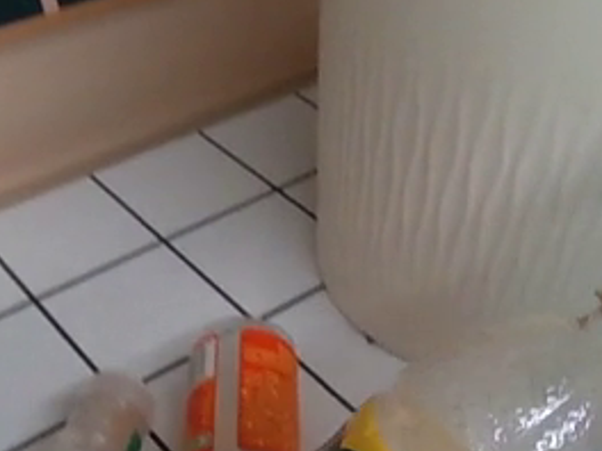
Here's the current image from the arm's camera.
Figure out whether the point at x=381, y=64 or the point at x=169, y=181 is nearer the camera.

point at x=381, y=64

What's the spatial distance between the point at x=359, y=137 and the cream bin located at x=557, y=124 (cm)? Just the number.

10.8

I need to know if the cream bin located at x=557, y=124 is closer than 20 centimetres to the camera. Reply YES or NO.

NO

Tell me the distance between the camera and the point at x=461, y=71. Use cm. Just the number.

41.6

